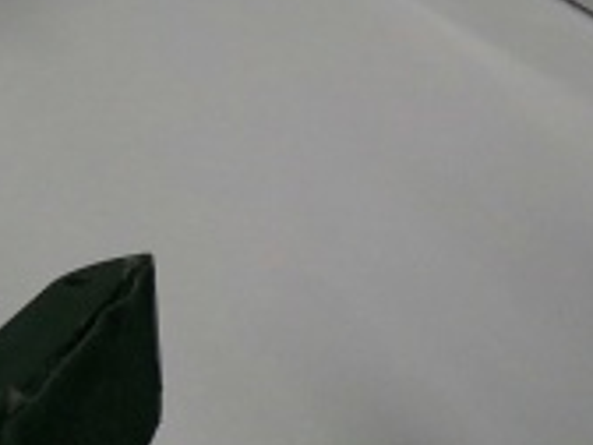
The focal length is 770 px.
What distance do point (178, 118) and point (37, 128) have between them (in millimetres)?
56

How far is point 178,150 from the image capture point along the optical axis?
0.26 metres

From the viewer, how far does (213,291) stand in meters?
0.22

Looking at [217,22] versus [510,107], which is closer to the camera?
[510,107]

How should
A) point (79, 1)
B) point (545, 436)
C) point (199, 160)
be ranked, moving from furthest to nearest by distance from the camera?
point (79, 1) → point (199, 160) → point (545, 436)

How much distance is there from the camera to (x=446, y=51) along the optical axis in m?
0.26

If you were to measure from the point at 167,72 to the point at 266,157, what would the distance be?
0.07 meters

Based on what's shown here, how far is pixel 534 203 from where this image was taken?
0.21 meters

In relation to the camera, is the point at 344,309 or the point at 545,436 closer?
the point at 545,436

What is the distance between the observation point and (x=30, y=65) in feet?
1.05

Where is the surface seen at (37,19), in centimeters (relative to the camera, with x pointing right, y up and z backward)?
(-11.0, 8.7, -34.3)

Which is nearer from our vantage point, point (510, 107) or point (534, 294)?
point (534, 294)

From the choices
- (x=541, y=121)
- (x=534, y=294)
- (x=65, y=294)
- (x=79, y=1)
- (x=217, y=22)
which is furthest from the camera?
(x=79, y=1)

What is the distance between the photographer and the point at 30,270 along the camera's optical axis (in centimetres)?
24.3

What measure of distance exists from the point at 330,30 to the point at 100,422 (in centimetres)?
22.6

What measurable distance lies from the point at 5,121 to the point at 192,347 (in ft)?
0.46

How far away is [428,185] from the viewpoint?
0.22 m

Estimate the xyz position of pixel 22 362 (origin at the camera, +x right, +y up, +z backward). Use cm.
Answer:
(-2.5, -1.3, -7.3)

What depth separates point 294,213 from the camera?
22.9 centimetres

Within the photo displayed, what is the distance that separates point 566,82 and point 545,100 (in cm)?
1.0

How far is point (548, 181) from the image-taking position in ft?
0.69

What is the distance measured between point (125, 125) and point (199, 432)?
0.419ft

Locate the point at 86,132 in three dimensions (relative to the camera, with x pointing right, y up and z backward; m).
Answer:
(-0.074, 0.032, -0.282)
